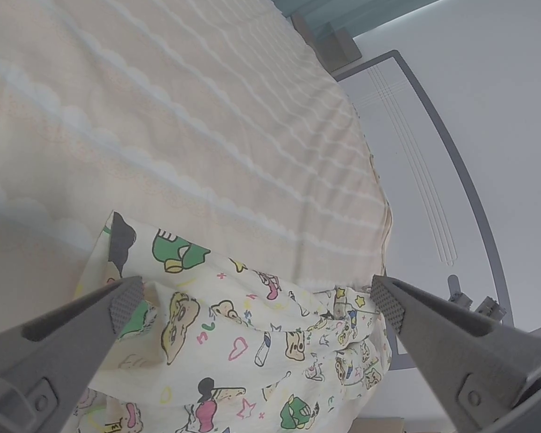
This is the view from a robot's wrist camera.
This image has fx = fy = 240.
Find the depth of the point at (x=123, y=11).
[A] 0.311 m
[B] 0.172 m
[B]
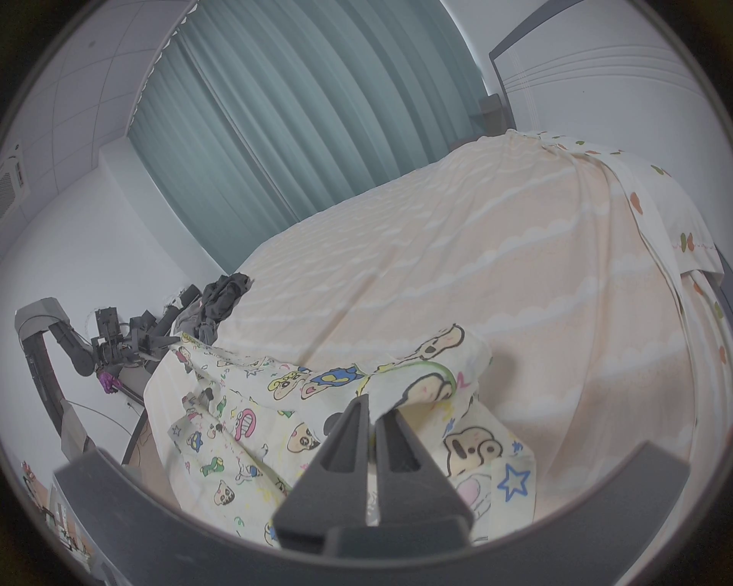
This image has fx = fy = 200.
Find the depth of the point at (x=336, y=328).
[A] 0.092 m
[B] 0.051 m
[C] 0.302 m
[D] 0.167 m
[C]
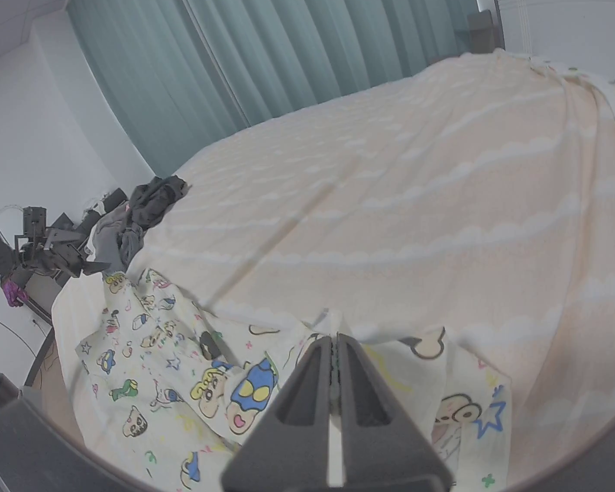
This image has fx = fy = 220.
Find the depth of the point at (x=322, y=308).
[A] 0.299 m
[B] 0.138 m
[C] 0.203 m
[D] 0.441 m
[C]
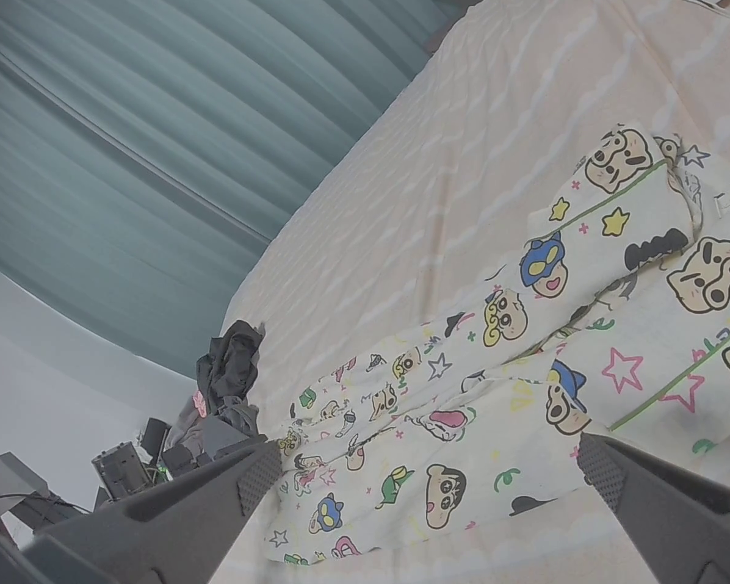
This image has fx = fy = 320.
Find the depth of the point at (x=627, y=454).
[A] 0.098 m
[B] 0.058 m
[B]
